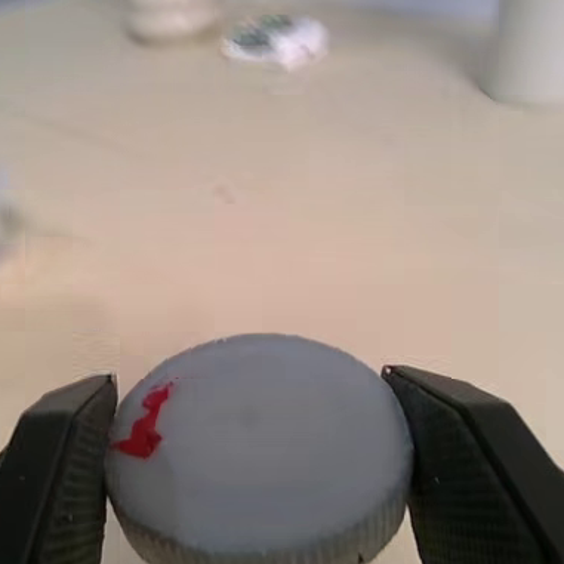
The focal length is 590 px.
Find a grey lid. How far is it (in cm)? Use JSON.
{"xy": [261, 458], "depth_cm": 8.3}
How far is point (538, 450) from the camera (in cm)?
6.6
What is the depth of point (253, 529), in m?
0.075
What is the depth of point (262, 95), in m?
0.502
